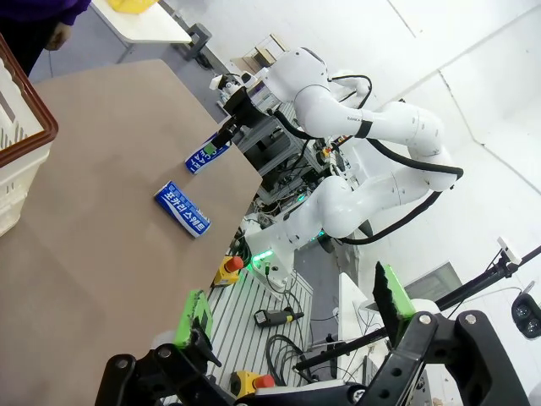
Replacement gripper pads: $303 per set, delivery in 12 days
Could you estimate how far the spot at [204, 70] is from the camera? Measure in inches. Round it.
About 144in
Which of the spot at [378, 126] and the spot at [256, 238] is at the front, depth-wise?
The spot at [378, 126]
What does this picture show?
A white robot arm reaches over a brown tabletop toward one of two blue-and-white packages, with a black gripper with green pads in the foreground.
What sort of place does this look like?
A robotics lab or workshop
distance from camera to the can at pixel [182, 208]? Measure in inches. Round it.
About 25in
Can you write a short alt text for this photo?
A white robot arm working at a table, seen from a gripper's camera.
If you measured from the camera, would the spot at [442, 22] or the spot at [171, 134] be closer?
The spot at [171, 134]
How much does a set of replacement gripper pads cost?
$303 per set
